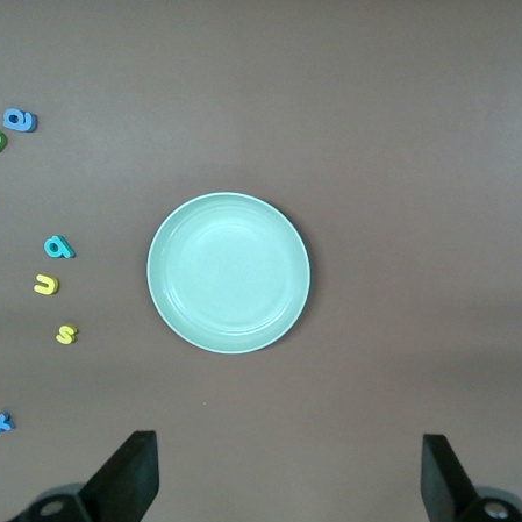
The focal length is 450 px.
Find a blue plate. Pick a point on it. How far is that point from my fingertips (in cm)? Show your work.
Where the fingertips would meet: at (294, 444), depth ≈ 16.4 cm
Blue plate: at (229, 267), depth ≈ 56.6 cm
Ahead = object depth - fingertip depth = 56.6 - 16.4 = 40.2 cm
Right of the fingertips ≈ -10.7 cm
Down from the fingertips ≈ -7.6 cm
Distance = √(ahead² + right² + down²) = √(40.2² + (-10.7)² + (-7.6)²) = 42.3 cm
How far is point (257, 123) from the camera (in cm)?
54.0
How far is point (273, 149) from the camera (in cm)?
54.5
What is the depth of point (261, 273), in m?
0.57
